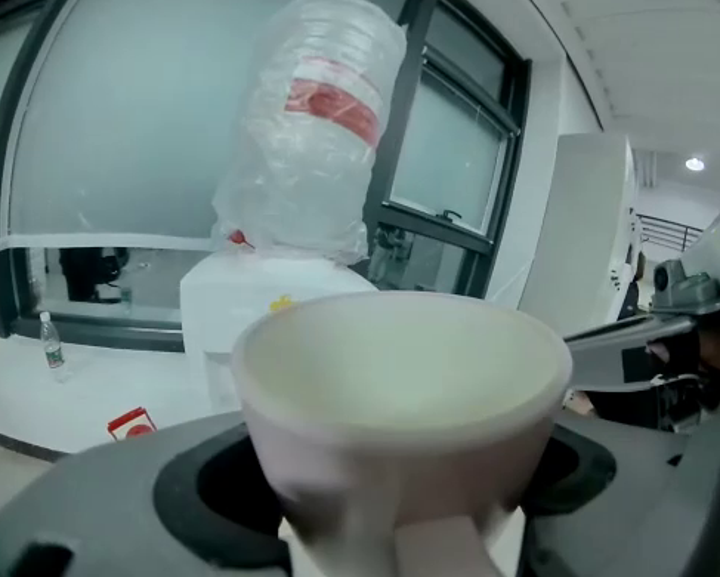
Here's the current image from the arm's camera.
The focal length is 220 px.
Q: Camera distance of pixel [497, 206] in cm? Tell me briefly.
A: The depth is 122 centimeters.
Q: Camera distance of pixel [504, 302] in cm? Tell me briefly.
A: The depth is 116 centimeters.
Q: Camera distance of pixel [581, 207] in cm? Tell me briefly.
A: The depth is 80 centimeters.
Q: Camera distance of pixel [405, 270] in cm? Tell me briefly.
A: The depth is 128 centimeters.
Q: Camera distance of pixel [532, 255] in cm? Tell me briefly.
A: The depth is 105 centimeters.
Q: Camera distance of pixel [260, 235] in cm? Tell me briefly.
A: The depth is 33 centimeters.
